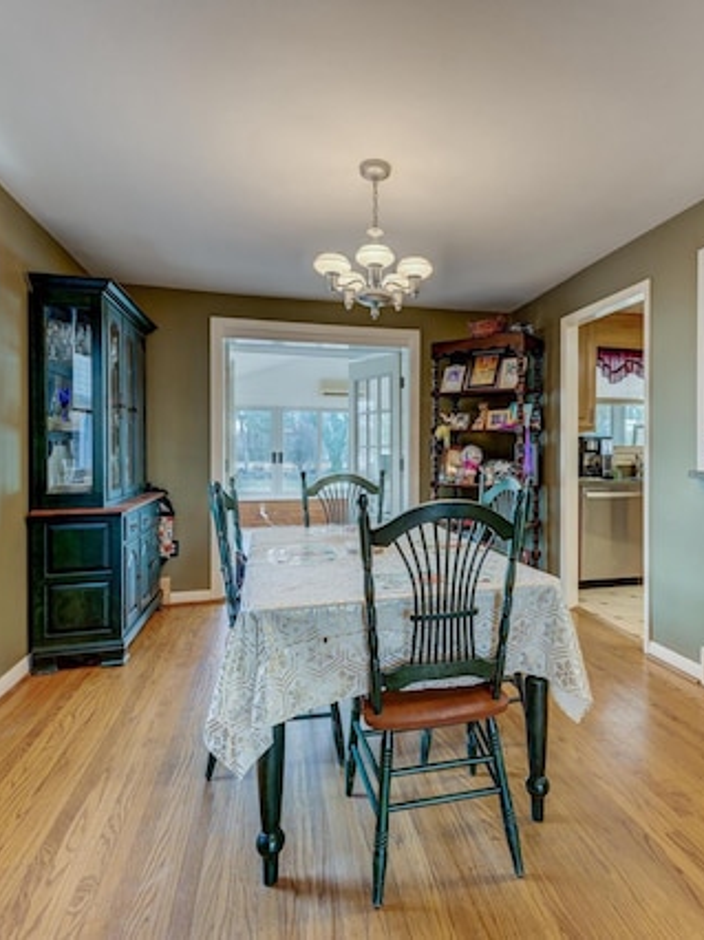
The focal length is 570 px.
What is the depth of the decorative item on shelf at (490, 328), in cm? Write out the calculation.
Opposite edges: (469, 331), (508, 321)
True size ≈ 32.8 cm
Size in the image = sqrt((508 - 469)^2 + (331 - 321)^2) = 40 px
Distance from the camera = focal length * true size / size in the image = 570 * 32.8 / 40 = 467.4 cm
